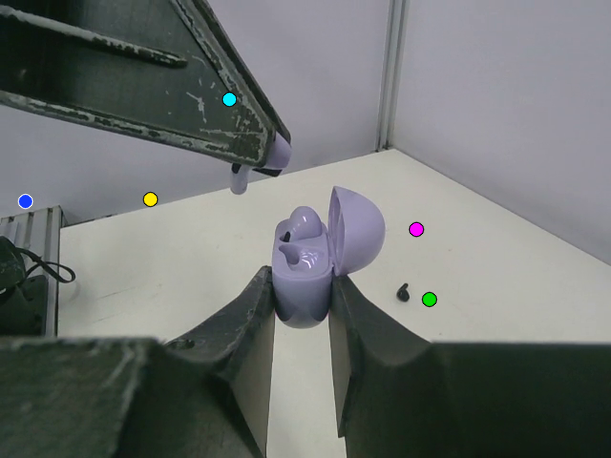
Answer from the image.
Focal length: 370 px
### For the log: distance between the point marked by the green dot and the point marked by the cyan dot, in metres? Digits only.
0.430

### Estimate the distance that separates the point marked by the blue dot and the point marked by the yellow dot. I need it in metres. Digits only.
0.208

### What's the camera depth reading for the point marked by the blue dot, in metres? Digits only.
0.651

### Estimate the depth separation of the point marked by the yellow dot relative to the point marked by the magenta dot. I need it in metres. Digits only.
0.154

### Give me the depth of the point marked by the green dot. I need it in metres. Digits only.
0.475

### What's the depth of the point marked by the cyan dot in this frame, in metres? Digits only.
0.103

